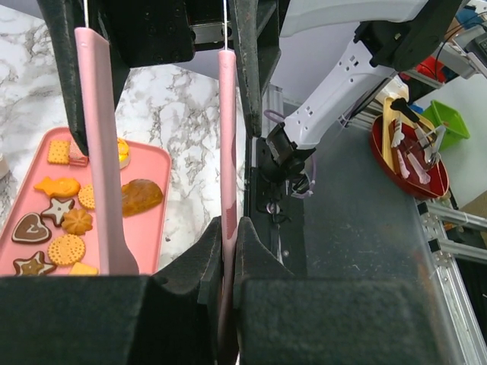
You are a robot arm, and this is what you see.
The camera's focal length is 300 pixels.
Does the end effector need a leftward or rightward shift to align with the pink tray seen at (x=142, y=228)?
left

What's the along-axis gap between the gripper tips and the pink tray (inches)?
approx. 7.5 inches

